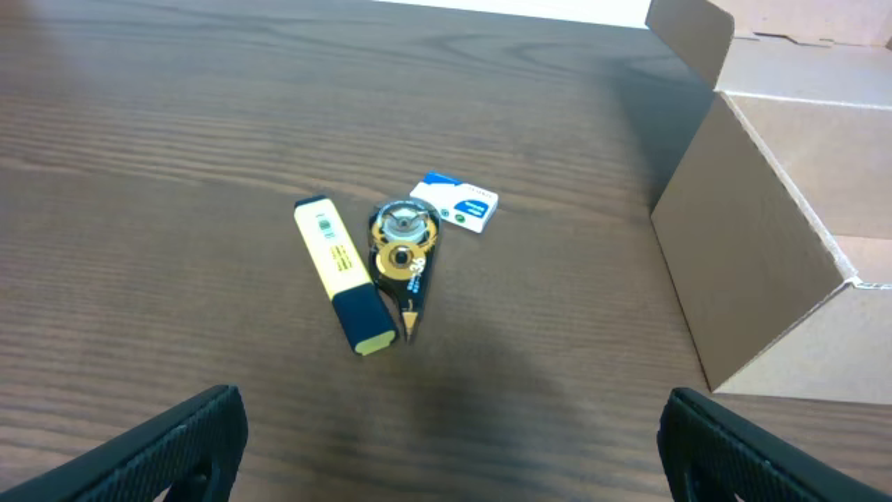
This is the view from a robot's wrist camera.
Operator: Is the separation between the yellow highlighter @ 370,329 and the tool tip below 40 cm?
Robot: Yes.
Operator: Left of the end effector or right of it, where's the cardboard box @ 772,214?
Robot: Right.
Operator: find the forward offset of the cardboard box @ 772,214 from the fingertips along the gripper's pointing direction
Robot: Approx. 11.6 cm.
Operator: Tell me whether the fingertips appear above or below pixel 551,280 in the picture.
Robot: Below.
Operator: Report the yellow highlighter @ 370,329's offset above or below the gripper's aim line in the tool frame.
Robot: Down by 6.6 cm.
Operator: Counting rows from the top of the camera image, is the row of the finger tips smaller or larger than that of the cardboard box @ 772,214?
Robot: Larger.
